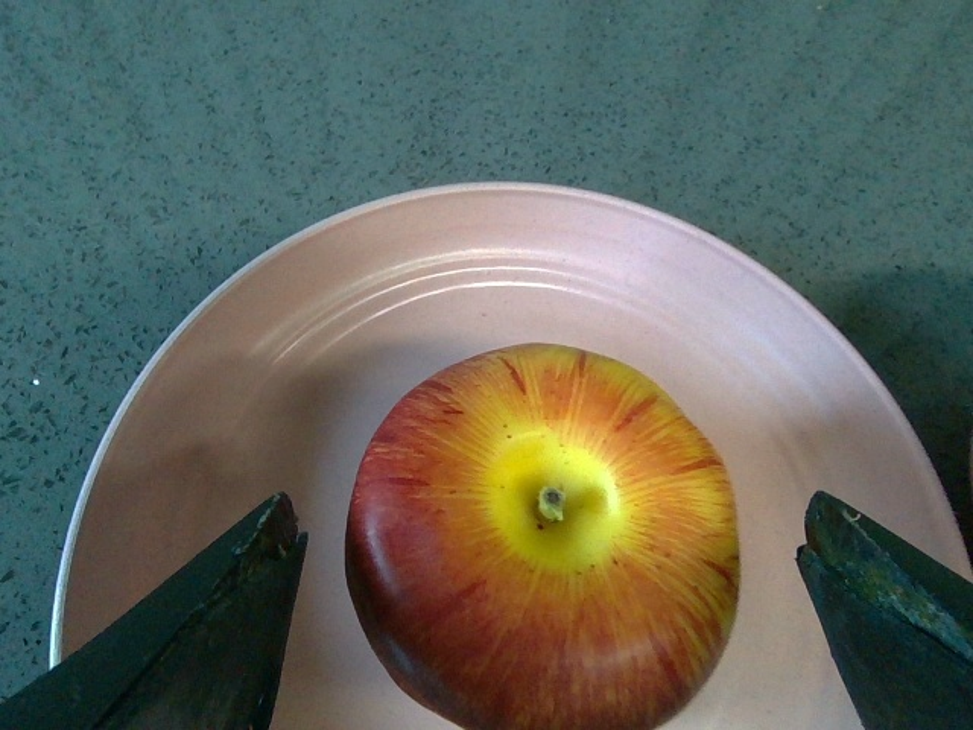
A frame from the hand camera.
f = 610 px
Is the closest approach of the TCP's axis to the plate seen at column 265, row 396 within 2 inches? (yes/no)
No
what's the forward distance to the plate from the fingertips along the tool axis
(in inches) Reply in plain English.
Ignoring sideways offset, the plate is ahead of the fingertips along the gripper's axis by 2.1 inches.
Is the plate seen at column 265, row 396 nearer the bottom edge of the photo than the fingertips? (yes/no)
No.
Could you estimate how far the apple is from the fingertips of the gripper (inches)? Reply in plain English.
The distance from the fingertips to the apple is 0.6 inches.
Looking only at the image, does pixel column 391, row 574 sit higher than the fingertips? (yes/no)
No.
